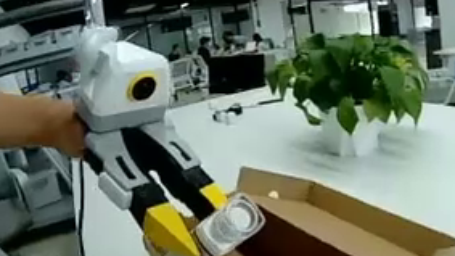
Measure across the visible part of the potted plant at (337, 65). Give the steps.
True size ≈ 26.1 cm
Endpoints: (309, 37), (390, 118)
Apparent size = √((390 - 309)² + (118 - 37)²) = 115 px
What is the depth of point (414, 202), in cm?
54.3
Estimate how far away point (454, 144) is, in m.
0.750
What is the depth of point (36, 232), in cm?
196.5
